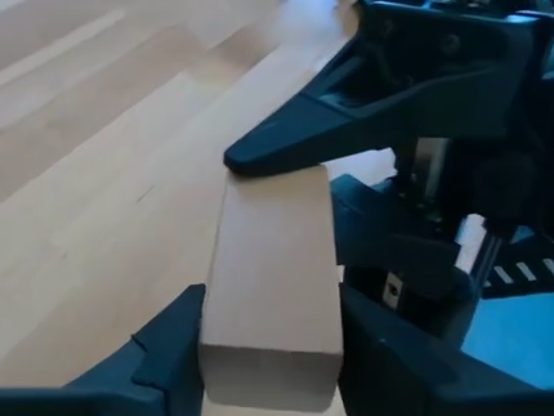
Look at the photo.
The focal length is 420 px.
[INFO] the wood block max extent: 5.8 centimetres
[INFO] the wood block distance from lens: 8.4 centimetres
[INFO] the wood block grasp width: 2.8 centimetres
